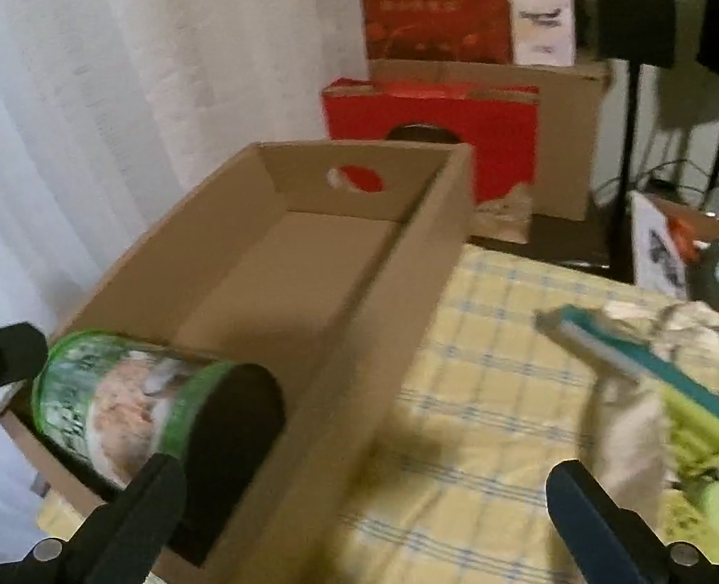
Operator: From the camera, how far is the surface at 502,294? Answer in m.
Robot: About 0.347m.
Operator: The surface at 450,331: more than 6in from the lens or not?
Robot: Yes.
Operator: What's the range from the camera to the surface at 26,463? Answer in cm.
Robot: About 39.8cm.
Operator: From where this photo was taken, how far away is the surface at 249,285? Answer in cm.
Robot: About 40.6cm.
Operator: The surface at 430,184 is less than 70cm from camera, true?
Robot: Yes.
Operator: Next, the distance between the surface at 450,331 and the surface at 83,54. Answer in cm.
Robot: About 40.0cm.
